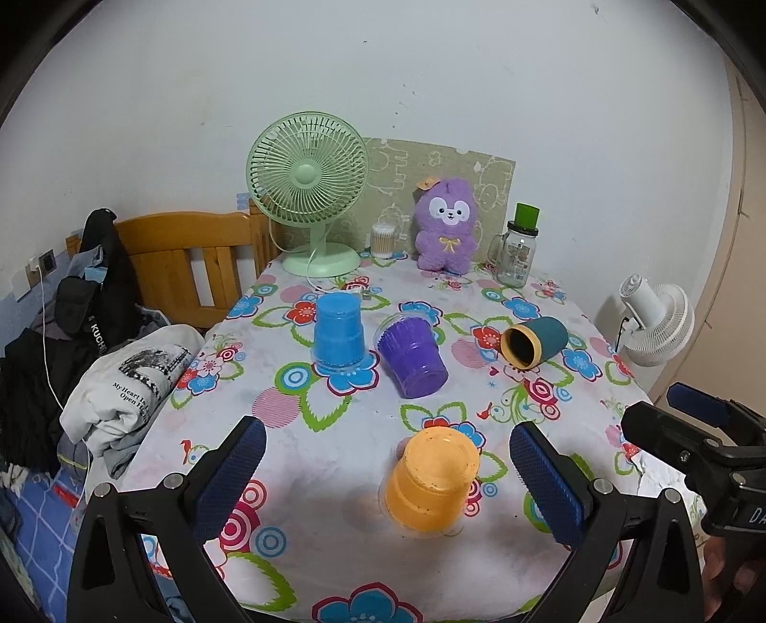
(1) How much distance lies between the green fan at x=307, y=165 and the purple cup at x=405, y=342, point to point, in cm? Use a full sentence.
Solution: The straight-line distance between the green fan at x=307, y=165 and the purple cup at x=405, y=342 is 33.1 centimetres.
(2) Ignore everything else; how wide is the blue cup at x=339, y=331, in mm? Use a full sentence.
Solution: To grasp the blue cup at x=339, y=331, the gripper must open about 58 millimetres.
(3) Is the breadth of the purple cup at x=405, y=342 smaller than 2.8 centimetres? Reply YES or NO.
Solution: NO
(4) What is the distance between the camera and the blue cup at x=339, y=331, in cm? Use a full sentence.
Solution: The distance from the camera to the blue cup at x=339, y=331 is 33.6 centimetres.
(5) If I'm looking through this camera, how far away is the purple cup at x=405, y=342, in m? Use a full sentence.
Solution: The distance from the camera to the purple cup at x=405, y=342 is 0.321 metres.
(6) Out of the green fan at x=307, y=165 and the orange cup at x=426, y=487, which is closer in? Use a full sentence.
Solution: Of the green fan at x=307, y=165 and the orange cup at x=426, y=487, the one in front from the camera's view is the orange cup.
